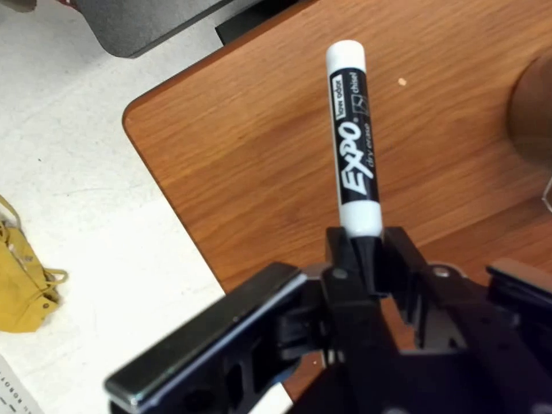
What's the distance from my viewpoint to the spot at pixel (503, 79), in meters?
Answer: around 0.271 m
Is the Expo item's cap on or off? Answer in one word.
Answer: On
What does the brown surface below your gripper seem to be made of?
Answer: Wood or wood laminate
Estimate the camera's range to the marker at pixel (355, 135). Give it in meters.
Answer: around 0.173 m
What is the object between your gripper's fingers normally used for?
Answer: It is used for writing or drawing on a whiteboard.
